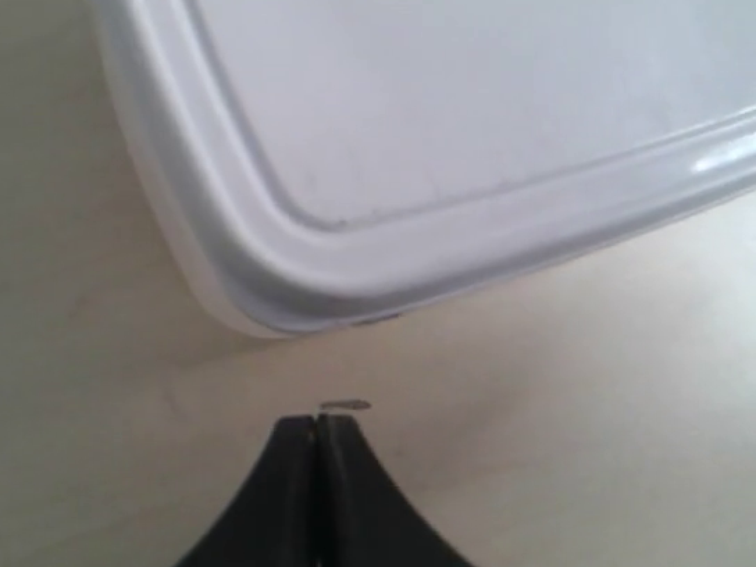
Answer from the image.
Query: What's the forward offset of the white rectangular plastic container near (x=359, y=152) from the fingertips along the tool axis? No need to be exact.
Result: Approx. 0.03 meters.
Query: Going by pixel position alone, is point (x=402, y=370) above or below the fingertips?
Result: Above.
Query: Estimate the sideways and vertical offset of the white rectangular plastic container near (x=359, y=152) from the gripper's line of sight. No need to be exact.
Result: 0.01 meters right / 0.05 meters up.
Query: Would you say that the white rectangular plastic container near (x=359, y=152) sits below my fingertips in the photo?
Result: No.
